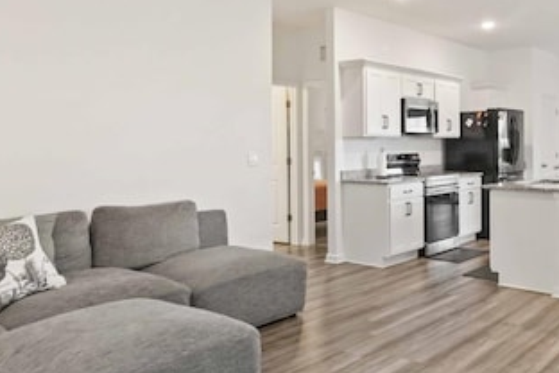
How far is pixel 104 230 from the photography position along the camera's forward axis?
4.10 meters

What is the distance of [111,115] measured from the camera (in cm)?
438

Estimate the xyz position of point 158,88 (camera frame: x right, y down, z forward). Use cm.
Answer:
(-95, -79, 463)

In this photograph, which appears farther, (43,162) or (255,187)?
(255,187)

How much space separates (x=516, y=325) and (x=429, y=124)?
3.58 meters

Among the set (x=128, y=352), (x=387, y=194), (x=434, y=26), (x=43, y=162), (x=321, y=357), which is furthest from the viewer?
(x=434, y=26)

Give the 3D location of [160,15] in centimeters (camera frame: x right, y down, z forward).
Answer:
(-94, -139, 462)

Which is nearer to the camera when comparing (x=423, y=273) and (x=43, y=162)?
(x=43, y=162)

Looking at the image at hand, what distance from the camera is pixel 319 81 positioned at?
6933mm

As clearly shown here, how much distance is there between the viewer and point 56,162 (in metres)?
4.12

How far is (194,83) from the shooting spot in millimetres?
4858

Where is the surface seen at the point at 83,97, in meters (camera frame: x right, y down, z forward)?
(-1.39, -0.65, 4.23)

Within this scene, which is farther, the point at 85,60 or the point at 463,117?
the point at 463,117

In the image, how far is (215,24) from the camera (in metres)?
4.99

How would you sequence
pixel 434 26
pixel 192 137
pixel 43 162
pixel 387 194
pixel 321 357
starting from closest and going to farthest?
pixel 321 357, pixel 43 162, pixel 192 137, pixel 387 194, pixel 434 26

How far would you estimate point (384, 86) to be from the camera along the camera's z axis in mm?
6298

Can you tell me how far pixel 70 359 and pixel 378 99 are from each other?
15.2 feet

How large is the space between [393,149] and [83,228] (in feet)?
13.8

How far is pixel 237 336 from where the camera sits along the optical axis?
107 inches

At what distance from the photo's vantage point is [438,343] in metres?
3.57

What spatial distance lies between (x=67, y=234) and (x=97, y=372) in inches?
69.6

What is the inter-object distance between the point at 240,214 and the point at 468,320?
88.3 inches

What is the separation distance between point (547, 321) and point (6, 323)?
3.40 m
